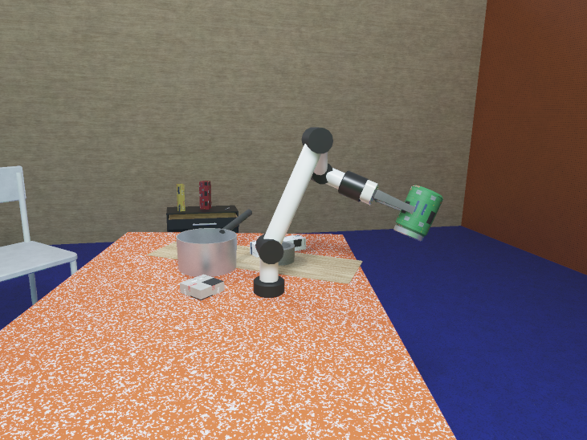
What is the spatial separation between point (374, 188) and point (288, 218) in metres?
0.238

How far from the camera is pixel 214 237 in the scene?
132.8 cm

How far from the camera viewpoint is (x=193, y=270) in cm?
118.4

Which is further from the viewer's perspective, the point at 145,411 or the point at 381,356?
the point at 381,356

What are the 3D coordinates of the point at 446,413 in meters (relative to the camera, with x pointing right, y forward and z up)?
(0.603, 1.708, -0.760)

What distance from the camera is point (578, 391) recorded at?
1.865 m

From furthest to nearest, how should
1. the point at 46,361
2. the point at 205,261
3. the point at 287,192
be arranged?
the point at 205,261 → the point at 287,192 → the point at 46,361

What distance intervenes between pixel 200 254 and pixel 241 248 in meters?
0.291

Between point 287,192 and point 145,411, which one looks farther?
point 287,192

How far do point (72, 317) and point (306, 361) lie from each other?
52.4 centimetres

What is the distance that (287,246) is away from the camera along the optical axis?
1.358 meters

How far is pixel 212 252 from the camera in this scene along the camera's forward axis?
3.847 ft

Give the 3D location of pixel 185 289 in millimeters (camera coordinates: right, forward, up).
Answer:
(-263, 1065, -170)

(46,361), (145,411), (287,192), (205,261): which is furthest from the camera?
(205,261)

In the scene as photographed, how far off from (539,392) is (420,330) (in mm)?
646

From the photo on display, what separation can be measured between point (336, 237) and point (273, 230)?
61.2cm

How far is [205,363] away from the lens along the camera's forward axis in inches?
30.60

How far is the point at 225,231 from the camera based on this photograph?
4.309 feet

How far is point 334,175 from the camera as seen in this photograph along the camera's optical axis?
1159 millimetres

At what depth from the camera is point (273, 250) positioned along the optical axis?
3.412 feet

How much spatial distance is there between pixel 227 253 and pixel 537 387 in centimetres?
155.5

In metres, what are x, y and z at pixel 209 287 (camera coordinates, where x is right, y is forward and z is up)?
(-0.203, 1.056, -0.163)

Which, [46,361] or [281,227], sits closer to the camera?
[46,361]
